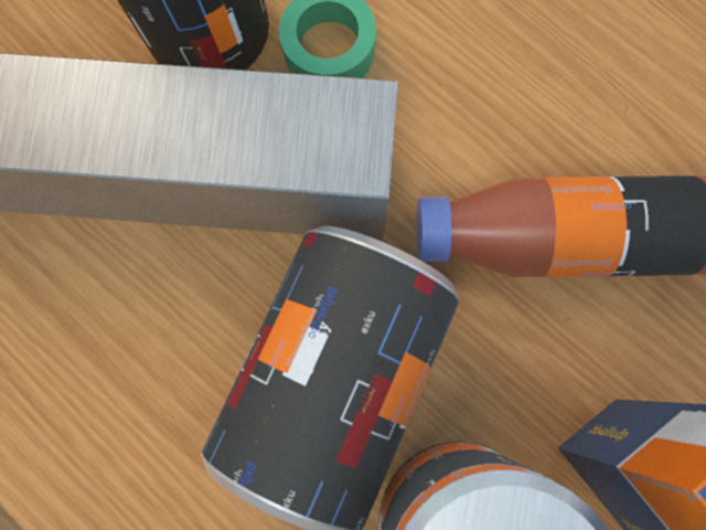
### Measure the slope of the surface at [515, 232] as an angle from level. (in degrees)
27

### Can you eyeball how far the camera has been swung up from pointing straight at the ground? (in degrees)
11

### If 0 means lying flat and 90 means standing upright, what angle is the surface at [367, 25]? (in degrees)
0

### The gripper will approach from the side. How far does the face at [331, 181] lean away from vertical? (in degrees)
90

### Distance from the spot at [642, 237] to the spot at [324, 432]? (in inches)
6.3

